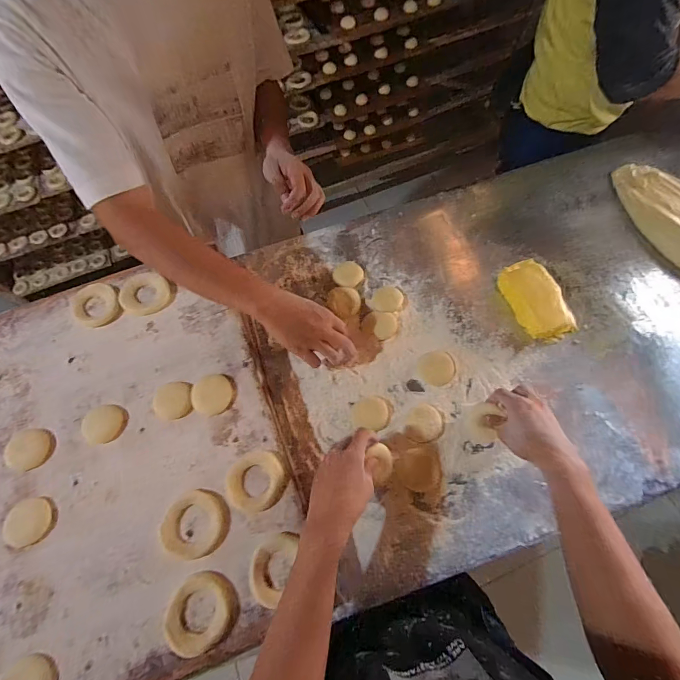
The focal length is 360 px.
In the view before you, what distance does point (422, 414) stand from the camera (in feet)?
1.936

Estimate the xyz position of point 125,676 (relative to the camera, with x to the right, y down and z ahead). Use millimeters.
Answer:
(-257, 402, 435)

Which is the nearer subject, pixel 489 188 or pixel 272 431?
pixel 272 431

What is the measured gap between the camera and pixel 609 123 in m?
0.867

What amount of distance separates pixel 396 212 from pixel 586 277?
38.3cm

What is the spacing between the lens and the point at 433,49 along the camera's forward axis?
1.451 meters

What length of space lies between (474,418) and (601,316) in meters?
0.292

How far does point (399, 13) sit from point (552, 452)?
162.0 centimetres

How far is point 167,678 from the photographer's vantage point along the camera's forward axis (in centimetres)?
43.1

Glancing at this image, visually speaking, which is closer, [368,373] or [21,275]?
[368,373]

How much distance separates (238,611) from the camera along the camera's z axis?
1.500 feet

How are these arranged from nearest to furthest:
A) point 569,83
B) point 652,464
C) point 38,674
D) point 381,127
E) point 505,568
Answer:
1. point 38,674
2. point 652,464
3. point 569,83
4. point 505,568
5. point 381,127

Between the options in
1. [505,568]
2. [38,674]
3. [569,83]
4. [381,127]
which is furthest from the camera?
[381,127]

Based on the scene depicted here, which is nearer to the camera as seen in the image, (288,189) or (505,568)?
(288,189)

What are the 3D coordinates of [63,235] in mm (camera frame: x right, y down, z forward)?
(-1159, -440, 1521)

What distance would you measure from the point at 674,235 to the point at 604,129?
37.2cm

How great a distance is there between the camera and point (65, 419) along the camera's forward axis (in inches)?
22.29

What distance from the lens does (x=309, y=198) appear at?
0.645 metres

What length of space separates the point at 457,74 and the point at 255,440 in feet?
5.579

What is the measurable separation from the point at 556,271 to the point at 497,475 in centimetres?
39.8

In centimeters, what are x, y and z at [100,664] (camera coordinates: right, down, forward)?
(-29.0, 39.3, 44.1)

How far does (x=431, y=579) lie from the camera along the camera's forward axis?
49.3 cm

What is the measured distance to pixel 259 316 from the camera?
0.541 m
